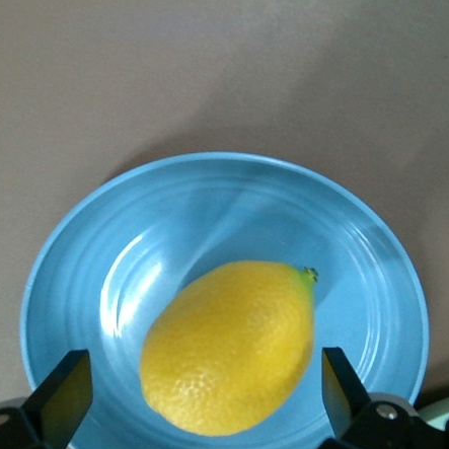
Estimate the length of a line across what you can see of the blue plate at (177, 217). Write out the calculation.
Physical span ~ 18.3 cm
Edge pixels: (23, 303), (425, 303)
Span in pixels = 425 - 23 = 402 px
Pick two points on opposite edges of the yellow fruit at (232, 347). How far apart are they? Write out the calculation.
Physical span ~ 7.1 cm
Edge pixels: (144, 343), (310, 352)
Span in pixels = sqrt((310 - 144)**2 + (352 - 343)**2) = 166 px
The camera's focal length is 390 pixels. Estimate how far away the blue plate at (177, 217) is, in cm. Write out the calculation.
Depth = focal length * physical span / span in pixels = 390 * 18.3 / 402 = 17.8 cm
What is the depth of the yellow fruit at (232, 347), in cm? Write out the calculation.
Depth = focal length * physical span / span in pixels = 390 * 7.1 / 166 = 16.7 cm
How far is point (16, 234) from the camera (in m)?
0.201
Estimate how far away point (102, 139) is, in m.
0.187
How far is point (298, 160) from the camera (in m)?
0.187
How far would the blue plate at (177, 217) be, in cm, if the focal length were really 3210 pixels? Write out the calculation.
Depth = focal length * physical span / span in pixels = 3210 * 18.3 / 402 = 146.1 cm
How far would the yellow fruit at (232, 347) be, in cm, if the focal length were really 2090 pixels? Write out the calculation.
Depth = focal length * physical span / span in pixels = 2090 * 7.1 / 166 = 89.4 cm
